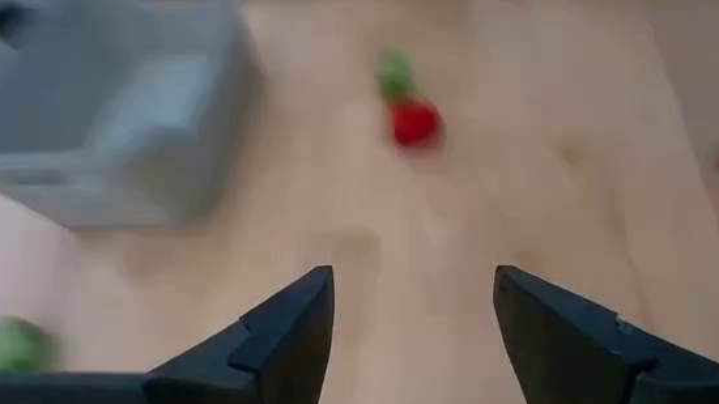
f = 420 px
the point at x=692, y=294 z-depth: 20 centimeters
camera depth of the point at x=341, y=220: 27 centimeters
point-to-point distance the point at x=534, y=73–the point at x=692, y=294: 18 centimeters
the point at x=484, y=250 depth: 24 centimeters
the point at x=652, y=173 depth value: 25 centimeters
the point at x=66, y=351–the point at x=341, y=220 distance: 18 centimeters
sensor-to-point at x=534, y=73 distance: 31 centimeters
